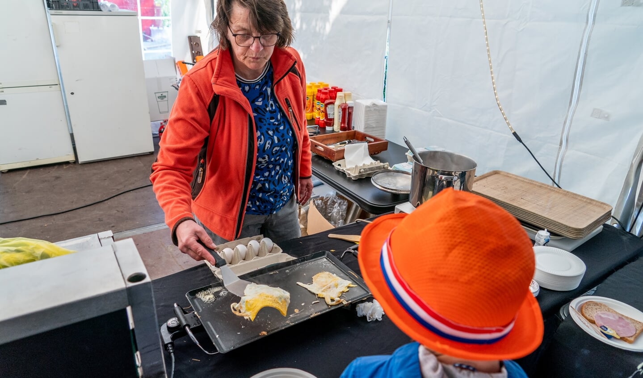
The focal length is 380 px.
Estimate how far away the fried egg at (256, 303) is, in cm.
113.9
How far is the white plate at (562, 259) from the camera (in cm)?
140.7
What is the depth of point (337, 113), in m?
2.92
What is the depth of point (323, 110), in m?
3.03
